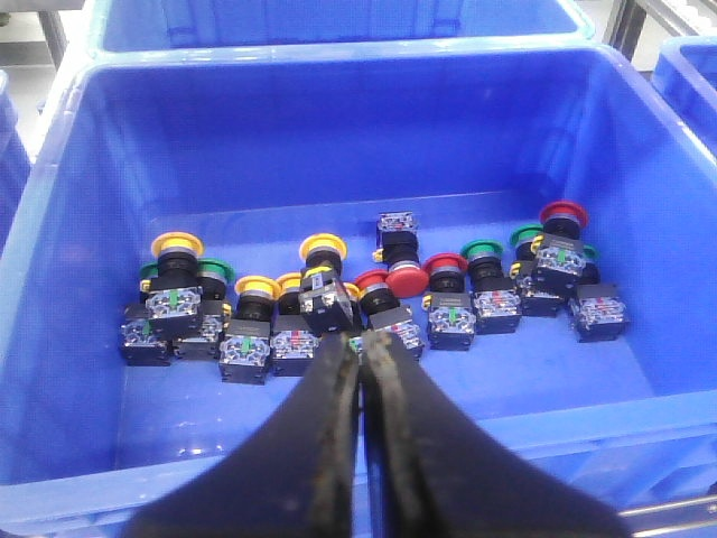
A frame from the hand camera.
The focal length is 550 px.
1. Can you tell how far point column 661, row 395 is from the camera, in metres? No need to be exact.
0.42 meters
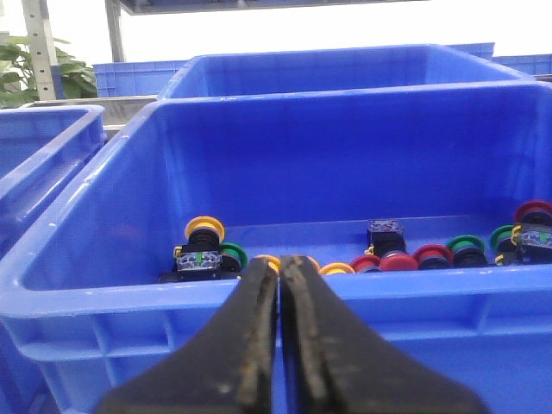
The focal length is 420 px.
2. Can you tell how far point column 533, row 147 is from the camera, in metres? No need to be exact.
0.46 meters
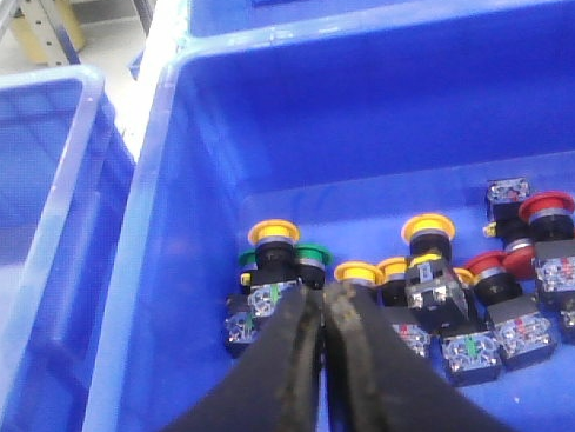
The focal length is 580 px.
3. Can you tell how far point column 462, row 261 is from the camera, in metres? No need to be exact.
0.45 meters
